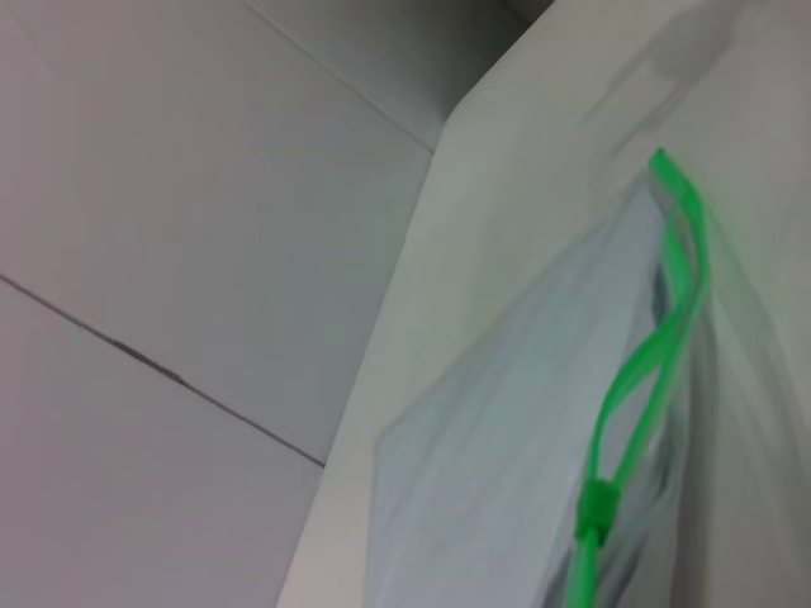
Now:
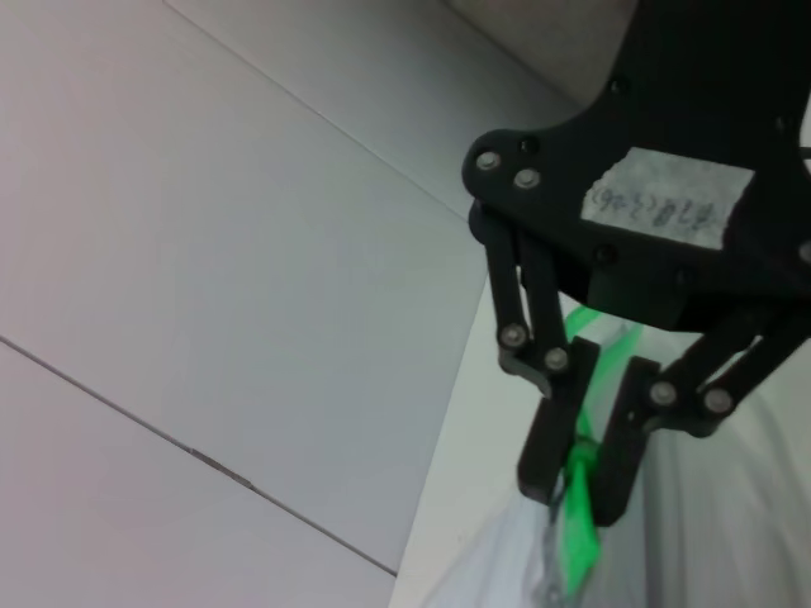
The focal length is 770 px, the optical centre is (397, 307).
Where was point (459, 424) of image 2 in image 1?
[389, 326]
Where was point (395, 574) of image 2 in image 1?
[323, 464]
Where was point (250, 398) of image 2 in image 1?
[179, 295]
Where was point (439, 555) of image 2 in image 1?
[364, 444]
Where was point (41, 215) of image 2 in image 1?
out of view
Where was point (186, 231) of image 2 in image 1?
[111, 124]
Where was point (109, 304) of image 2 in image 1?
[29, 196]
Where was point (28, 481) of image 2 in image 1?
out of view
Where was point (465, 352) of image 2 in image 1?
[399, 258]
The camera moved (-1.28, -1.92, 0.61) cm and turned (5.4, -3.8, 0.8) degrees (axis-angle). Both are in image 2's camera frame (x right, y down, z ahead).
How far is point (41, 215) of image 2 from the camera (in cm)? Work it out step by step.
Same point in image 1: out of view, so can't triangulate
Estimated depth ≈ 55.0 cm
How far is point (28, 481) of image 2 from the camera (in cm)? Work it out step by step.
Same point in image 1: out of view, so can't triangulate
Estimated depth ≈ 45.4 cm
